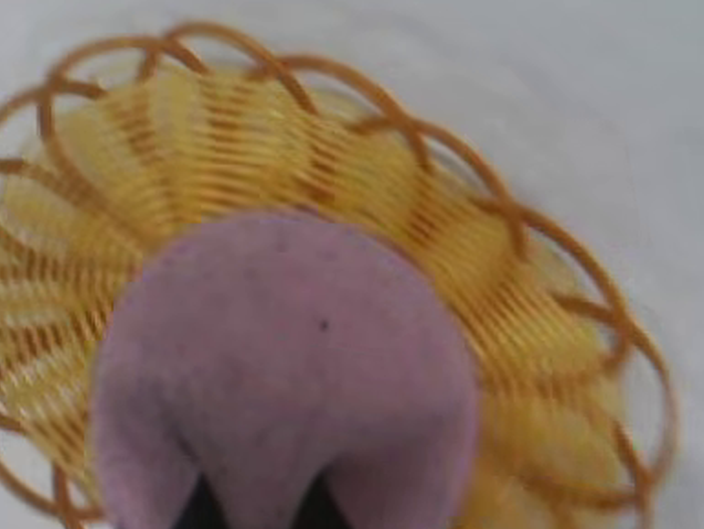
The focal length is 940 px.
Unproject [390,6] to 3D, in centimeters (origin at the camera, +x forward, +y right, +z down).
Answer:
(25.5, 1.0, -6.9)

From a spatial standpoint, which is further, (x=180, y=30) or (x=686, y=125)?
(x=686, y=125)

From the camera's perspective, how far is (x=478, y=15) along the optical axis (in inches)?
9.99

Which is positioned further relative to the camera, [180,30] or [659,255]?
[659,255]

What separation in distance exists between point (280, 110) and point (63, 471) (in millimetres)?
99

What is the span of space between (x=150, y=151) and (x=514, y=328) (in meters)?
0.097

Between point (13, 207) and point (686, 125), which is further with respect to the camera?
point (686, 125)

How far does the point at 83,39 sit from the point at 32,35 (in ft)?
0.049

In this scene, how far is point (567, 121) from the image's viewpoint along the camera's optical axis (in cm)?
25.0

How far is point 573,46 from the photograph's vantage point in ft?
0.827

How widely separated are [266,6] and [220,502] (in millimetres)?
178

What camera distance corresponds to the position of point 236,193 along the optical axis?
9.16 inches

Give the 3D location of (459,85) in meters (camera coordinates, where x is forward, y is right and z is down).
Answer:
(0.252, 0.028, -0.047)

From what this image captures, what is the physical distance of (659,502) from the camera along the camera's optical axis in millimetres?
241

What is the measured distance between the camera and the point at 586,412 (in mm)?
218

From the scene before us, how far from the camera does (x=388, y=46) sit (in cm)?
25.4

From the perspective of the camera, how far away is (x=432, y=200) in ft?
0.713

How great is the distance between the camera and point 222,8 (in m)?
0.255

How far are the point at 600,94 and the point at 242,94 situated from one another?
0.314ft

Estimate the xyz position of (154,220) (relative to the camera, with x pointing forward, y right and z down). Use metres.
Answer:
(0.235, -0.050, -0.011)

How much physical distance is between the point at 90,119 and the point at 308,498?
0.458 ft
